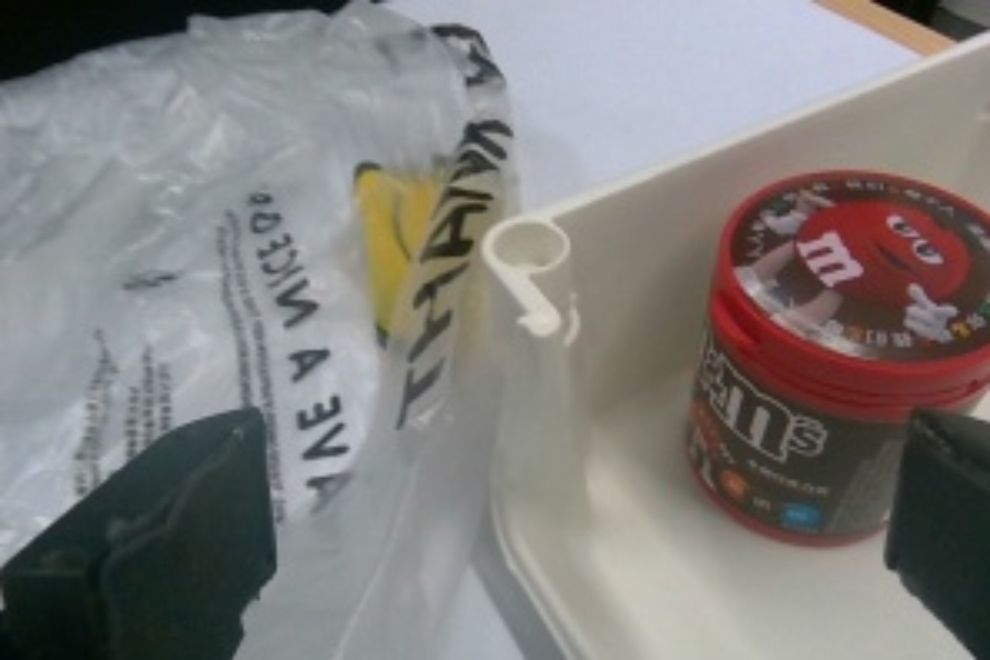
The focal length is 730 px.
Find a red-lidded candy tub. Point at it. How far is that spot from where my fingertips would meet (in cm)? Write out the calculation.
Where the fingertips would meet: at (575, 441), depth ≈ 11.2 cm
Red-lidded candy tub: at (858, 358), depth ≈ 13.9 cm
Ahead = object depth − fingertip depth = 13.9 − 11.2 = 2.7 cm
Right of the fingertips ≈ 5.7 cm
Down from the fingertips ≈ -1.4 cm
Distance = √(ahead² + right² + down²) = √(2.7² + 5.7² + (-1.4)²) = 6.5 cm
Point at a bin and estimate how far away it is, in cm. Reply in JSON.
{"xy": [548, 265], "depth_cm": 16.2}
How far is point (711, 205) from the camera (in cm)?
18.5
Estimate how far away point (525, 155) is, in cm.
31.5
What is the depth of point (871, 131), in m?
0.20
